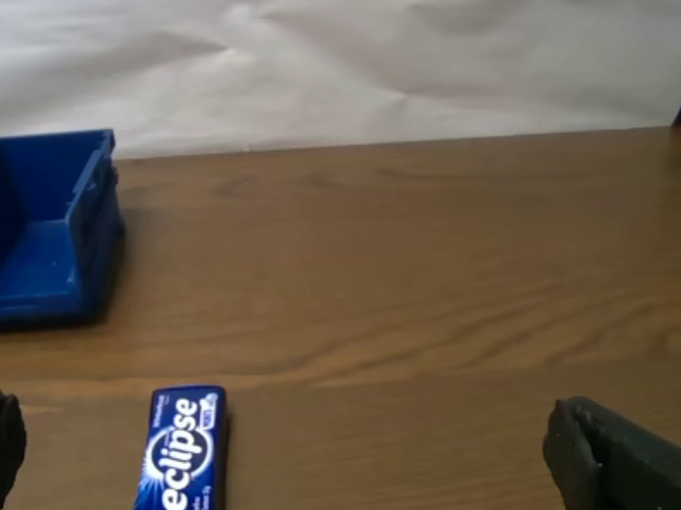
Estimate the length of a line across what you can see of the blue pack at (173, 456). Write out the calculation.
Actual size ~ 3.8 cm
Endpoints: (144, 455), (225, 460)
Size in pixels = sqrt((225 - 144)**2 + (460 - 455)**2) = 81 px
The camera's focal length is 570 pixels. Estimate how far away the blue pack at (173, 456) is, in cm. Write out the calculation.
Depth = focal length * actual size / size in pixels = 570 * 3.8 / 81 = 26.7 cm
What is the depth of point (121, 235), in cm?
46.5
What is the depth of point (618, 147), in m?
0.611
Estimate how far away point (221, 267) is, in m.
0.432
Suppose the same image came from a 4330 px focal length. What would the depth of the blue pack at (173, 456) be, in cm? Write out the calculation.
Depth = focal length * actual size / size in pixels = 4330 * 3.8 / 81 = 203.1 cm
